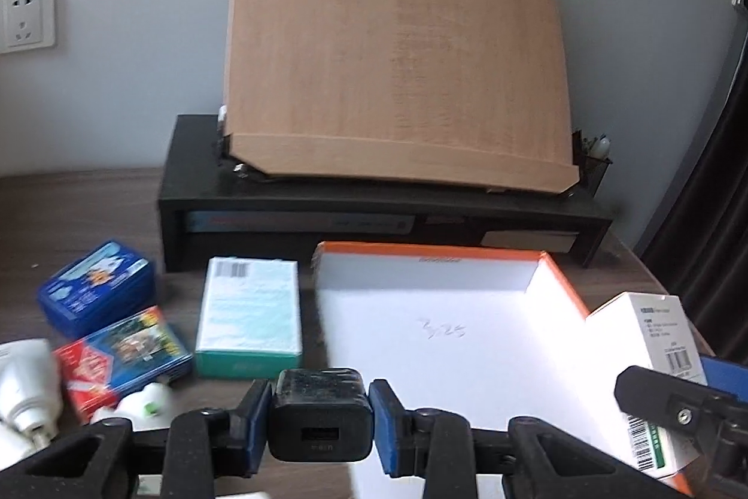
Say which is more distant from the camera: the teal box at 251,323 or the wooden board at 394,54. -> The wooden board is further away.
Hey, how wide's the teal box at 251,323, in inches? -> 2.8 in
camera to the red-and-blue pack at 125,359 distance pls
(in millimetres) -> Maybe 279 mm.
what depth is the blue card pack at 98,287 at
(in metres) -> About 0.307 m.
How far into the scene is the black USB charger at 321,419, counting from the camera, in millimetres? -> Approximately 133 mm.
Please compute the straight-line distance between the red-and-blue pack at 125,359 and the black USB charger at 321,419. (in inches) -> My estimate is 7.7 in.
